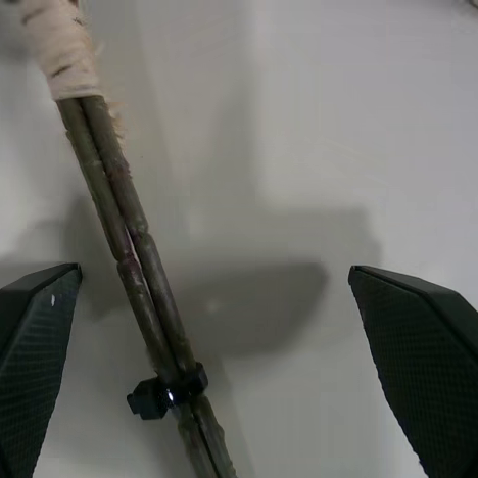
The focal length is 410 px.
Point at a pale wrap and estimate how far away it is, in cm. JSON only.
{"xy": [68, 52], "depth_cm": 8.1}
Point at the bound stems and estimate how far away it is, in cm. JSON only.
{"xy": [131, 256], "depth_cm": 8.7}
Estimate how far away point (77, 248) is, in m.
0.10
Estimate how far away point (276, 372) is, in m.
0.11
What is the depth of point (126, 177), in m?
0.09
